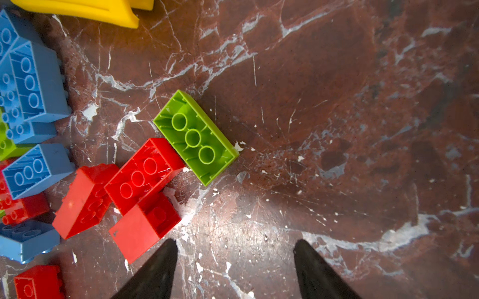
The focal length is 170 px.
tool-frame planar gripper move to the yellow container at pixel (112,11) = Left 89mm, up 117mm
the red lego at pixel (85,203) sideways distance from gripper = Left 130mm
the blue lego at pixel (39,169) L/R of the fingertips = Left
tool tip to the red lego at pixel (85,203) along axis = 48mm
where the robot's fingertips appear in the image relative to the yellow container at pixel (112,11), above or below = Below
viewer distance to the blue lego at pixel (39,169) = 169mm
